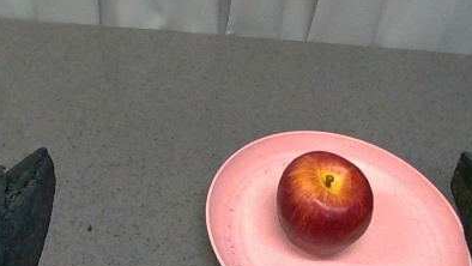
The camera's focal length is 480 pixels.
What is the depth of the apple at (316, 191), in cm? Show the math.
Actual size ≈ 7.9 cm
Edge pixels: (295, 159), (351, 243)
Size in the image = √((351 − 295)² + (243 − 159)²) = 101 px
Depth = focal length × actual size ÷ size in the image = 480 × 7.9 ÷ 101 = 37.5 cm
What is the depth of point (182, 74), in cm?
65.5
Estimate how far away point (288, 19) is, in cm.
74.3
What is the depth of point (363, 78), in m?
0.674
